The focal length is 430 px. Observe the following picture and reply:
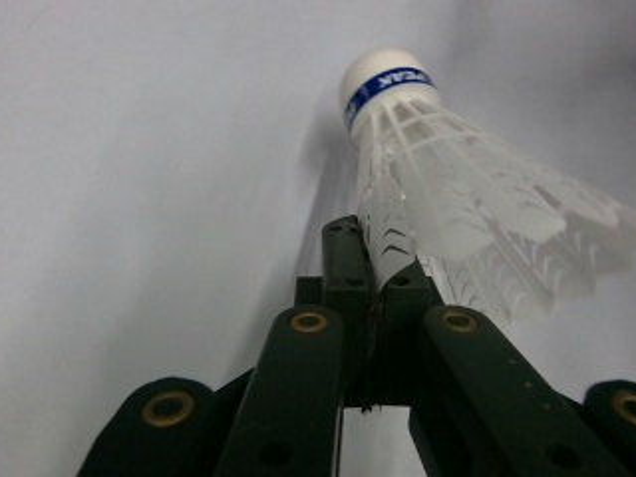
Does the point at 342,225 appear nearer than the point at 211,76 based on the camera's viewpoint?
Yes

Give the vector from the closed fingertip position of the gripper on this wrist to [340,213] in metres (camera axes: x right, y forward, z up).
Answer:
(-0.003, 0.020, 0.015)

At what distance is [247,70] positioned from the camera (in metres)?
0.154

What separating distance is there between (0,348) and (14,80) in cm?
9.3

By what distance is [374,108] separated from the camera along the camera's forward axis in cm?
9.2

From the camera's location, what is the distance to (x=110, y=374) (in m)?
0.114

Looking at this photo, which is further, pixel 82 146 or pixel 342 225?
pixel 82 146

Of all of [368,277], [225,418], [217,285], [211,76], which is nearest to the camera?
[225,418]

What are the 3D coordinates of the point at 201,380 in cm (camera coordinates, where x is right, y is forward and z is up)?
(-3.1, 11.4, -3.8)

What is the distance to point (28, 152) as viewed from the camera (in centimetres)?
13.8

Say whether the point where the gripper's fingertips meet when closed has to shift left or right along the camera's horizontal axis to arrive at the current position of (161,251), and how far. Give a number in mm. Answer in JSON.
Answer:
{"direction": "left", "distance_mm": 56}

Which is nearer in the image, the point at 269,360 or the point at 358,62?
the point at 269,360

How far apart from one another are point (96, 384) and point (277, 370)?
2.99 inches

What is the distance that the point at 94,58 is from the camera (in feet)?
0.504

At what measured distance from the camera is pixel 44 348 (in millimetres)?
116

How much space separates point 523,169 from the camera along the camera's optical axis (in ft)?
0.265

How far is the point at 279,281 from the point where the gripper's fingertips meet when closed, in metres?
0.024

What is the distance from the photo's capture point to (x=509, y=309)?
0.096 meters

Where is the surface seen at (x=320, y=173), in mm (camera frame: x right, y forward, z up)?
(1, 139, 21)

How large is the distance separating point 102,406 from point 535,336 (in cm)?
11.9

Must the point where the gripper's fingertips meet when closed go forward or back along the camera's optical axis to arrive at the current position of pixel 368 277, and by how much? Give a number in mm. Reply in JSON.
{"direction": "back", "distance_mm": 29}

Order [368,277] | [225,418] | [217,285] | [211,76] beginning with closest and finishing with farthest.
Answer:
[225,418] < [368,277] < [217,285] < [211,76]

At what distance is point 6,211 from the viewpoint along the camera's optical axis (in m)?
0.130

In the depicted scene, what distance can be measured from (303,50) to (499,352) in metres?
0.130

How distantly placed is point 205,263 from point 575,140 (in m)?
0.130

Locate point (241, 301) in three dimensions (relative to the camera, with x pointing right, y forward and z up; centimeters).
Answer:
(-2.2, 12.3, -1.8)
